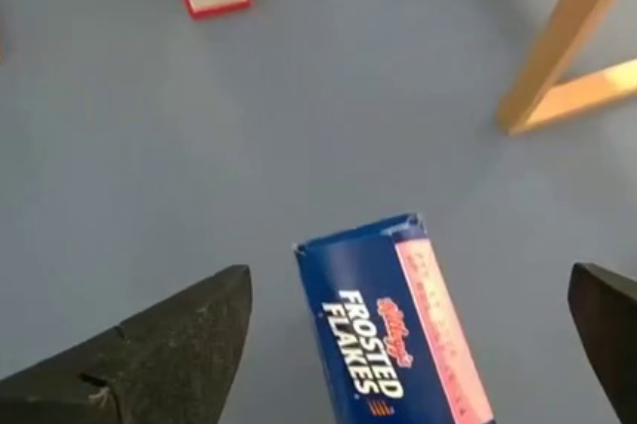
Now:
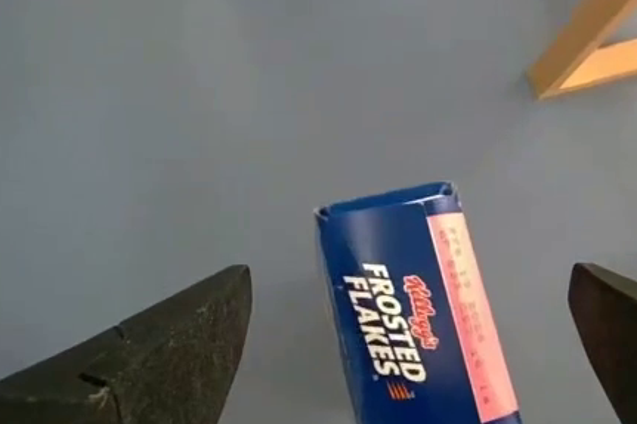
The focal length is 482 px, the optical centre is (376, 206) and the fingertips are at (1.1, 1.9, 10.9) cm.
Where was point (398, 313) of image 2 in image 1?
[374, 335]
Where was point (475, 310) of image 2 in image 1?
[445, 328]
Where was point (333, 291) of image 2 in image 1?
[314, 320]
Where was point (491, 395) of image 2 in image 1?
[466, 406]
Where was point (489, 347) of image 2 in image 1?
[462, 362]
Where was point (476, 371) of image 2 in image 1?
[450, 384]
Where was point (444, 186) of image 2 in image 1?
[410, 217]
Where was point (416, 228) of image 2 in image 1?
[385, 255]
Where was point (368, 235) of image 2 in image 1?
[342, 265]
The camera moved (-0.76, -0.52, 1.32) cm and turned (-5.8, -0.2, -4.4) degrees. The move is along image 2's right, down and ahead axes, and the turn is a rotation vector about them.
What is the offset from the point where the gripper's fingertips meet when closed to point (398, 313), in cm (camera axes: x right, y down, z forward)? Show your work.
Match in image 1: (374, 335)
Lens distortion: small
Without the rotation = (374, 335) rotated by (5.8, 0.2, 4.4) degrees = (368, 284)
Shift in x = 368 - 398 = -30 px
Pixels from centre = 368 - 376 = -8 px
Depth = (focal length · move right - pixels from centre · move ahead) / shift = (482 · (-0.76) - (-8) · 1.32) / (-30) = (-366.32 - (-10.56)) / (-30) = -355.76 / (-30) = 11.9 cm
Right of the camera = (x - centre x) · depth / focal length = (398 - 376) · 11.9 / 482 = 0.5 cm
Down from the camera = (y - centre y) · depth / focal length = (313 - 206) · 11.9 / 482 = 2.6 cm
From the fingertips = (right, down, depth) - fingertips = (0.5, 2.6, 11.9) - (1.1, 1.9, 10.9) = (-0.6, 0.7, 1.0) cm
Is that point where the fingertips would close? maybe
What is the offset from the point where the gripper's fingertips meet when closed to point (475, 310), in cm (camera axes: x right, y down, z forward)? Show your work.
Match in image 1: (445, 328)
Lens distortion: small
Without the rotation = (445, 328) rotated by (5.8, 0.2, 4.4) degrees = (438, 282)
Shift in x = 438 - 475 = -37 px
Pixels from centre = 438 - 376 = 62 px
Depth = (focal length · move right - pixels from centre · move ahead) / shift = (482 · (-0.76) - 62 · 1.32) / (-37) = (-366.32 - 81.84) / (-37) = -448.16 / (-37) = 12.1 cm
Right of the camera = (x - centre x) · depth / focal length = (475 - 376) · 12.1 / 482 = 2.5 cm
Down from the camera = (y - centre y) · depth / focal length = (310 - 206) · 12.1 / 482 = 2.6 cm
From the fingertips = (right, down, depth) - fingertips = (2.5, 2.6, 12.1) - (1.1, 1.9, 10.9) = (1.4, 0.7, 1.2) cm
Is that point where the fingertips would close? maybe
